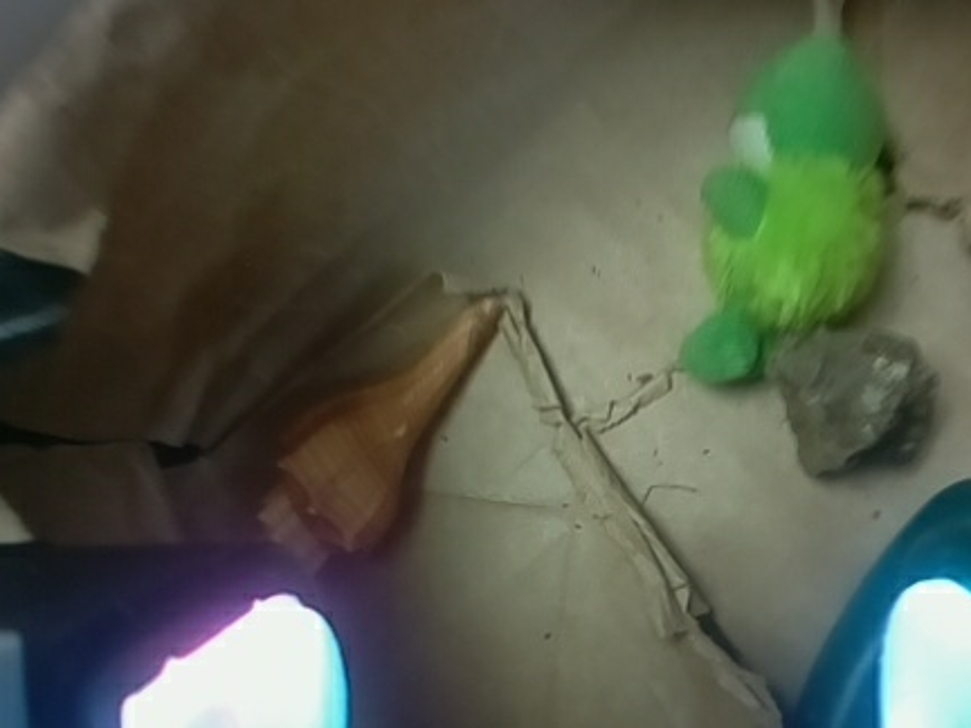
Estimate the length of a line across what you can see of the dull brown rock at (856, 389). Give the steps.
Real size ≈ 3.1 cm
Endpoints: (788, 416), (924, 363)
Size in the image = √((924 - 788)² + (416 - 363)²) = 146 px
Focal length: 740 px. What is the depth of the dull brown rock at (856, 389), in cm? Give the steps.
Depth = focal length · real size / size in the image = 740 · 3.1 / 146 = 15.7 cm
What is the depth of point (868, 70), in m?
0.19
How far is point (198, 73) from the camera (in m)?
0.13
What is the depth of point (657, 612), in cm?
17.7
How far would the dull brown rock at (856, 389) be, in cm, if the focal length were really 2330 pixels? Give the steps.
Depth = focal length · real size / size in the image = 2330 · 3.1 / 146 = 49.5 cm
